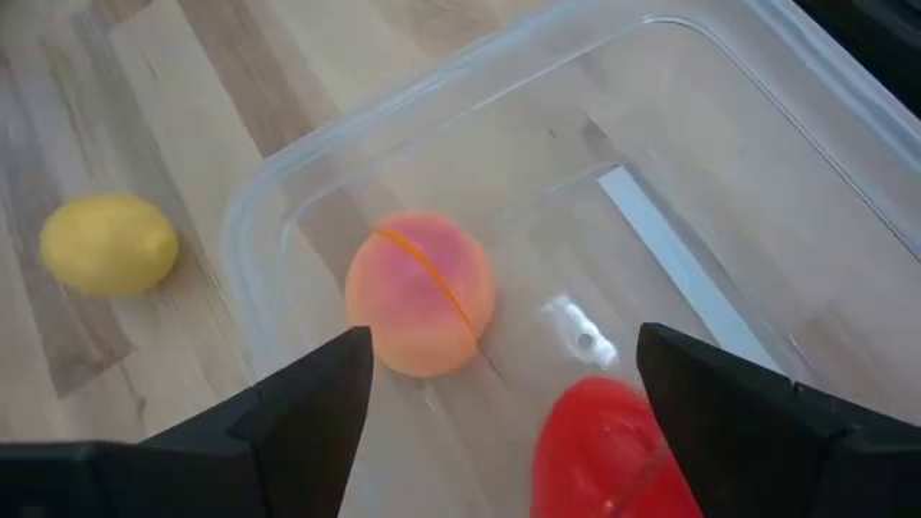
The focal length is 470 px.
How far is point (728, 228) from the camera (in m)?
0.178
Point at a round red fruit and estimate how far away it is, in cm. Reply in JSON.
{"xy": [612, 446], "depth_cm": 11.7}
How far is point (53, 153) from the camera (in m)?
0.247
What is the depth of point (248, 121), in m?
0.231
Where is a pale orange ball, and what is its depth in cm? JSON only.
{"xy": [419, 294], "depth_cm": 14.3}
